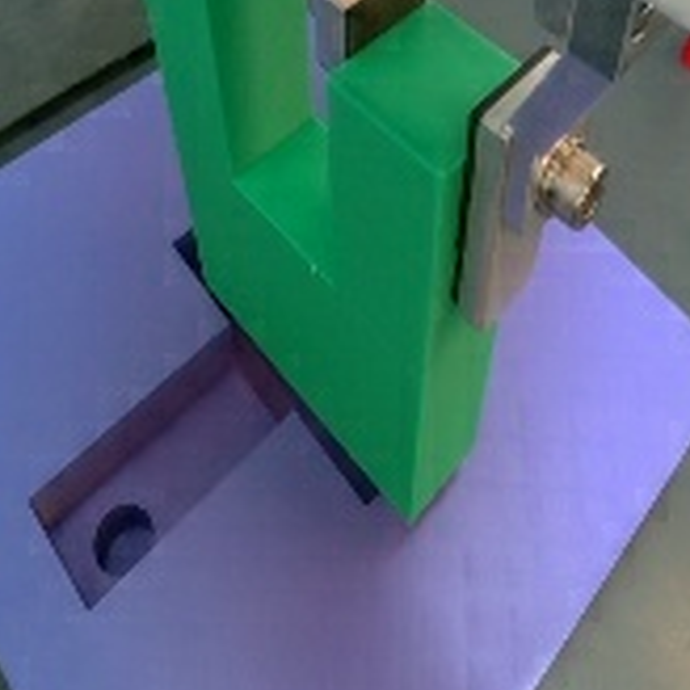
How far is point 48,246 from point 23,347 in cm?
3.2

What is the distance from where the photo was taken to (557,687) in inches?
9.30

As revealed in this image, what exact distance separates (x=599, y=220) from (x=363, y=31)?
0.24m

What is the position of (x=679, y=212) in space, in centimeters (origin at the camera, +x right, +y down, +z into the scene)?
(17.9, -5.3, 34.2)

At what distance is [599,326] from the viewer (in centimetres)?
24.0

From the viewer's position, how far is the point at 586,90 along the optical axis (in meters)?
0.10

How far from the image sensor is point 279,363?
21.2 centimetres

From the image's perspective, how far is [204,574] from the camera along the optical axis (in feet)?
0.64

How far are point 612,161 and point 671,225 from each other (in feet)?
0.14

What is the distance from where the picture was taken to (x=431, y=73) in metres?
0.13

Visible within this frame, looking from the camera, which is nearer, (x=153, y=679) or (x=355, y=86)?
(x=355, y=86)

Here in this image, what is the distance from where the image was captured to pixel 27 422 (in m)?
0.21

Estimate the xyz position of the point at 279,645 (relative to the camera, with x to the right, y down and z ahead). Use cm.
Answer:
(-1.8, 6.4, 18.7)

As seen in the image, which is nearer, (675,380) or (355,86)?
(355,86)

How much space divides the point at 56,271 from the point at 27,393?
1.47 inches

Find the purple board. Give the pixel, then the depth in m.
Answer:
(536, 679), 0.185 m

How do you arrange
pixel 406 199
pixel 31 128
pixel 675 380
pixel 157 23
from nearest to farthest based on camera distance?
1. pixel 406 199
2. pixel 157 23
3. pixel 675 380
4. pixel 31 128

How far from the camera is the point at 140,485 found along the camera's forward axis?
22.7 cm
